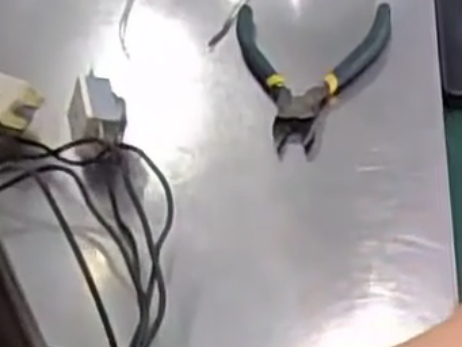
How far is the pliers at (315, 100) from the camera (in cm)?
51.6
